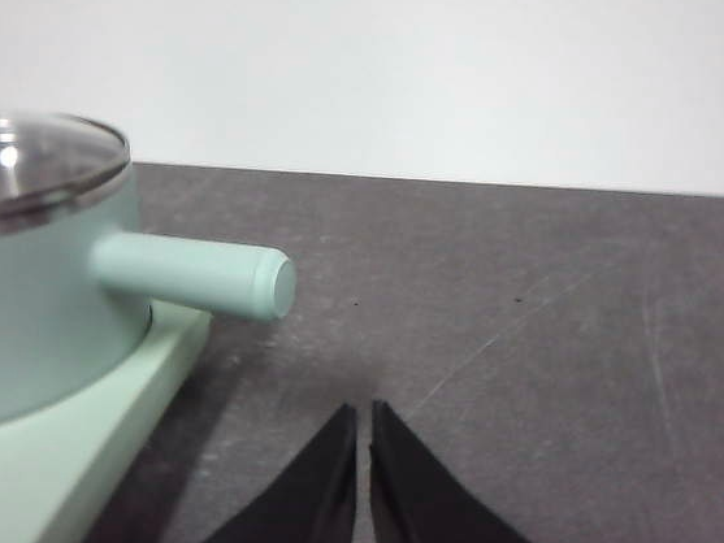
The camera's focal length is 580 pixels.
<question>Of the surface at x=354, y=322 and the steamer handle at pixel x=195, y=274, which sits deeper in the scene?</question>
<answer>surface at x=354, y=322</answer>
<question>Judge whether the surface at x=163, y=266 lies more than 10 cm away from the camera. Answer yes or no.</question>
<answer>Yes.</answer>
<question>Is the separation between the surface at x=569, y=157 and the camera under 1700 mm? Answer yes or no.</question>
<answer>Yes.</answer>
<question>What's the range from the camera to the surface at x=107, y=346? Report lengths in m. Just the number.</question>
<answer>0.274</answer>
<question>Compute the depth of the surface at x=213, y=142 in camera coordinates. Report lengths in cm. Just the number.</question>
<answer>74.6</answer>
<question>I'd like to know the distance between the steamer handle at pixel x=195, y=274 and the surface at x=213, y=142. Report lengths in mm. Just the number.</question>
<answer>542</answer>
